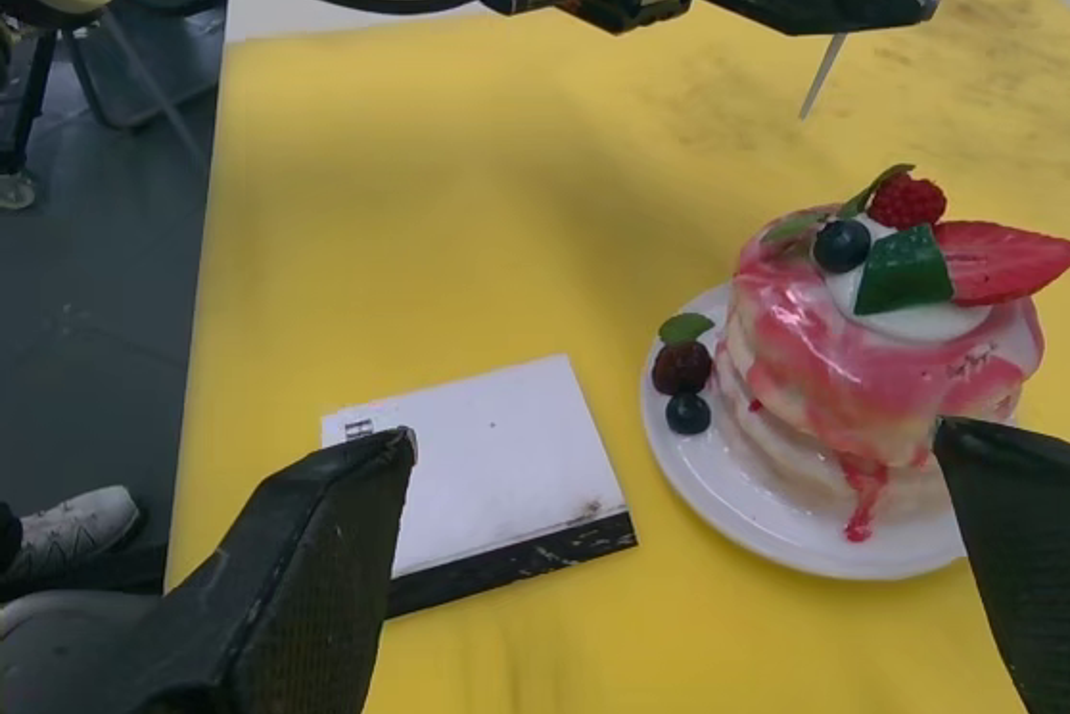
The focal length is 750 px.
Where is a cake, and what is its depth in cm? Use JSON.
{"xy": [879, 319], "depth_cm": 18.4}
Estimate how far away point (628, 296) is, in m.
0.289
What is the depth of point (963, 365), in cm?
18.1
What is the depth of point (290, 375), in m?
0.262
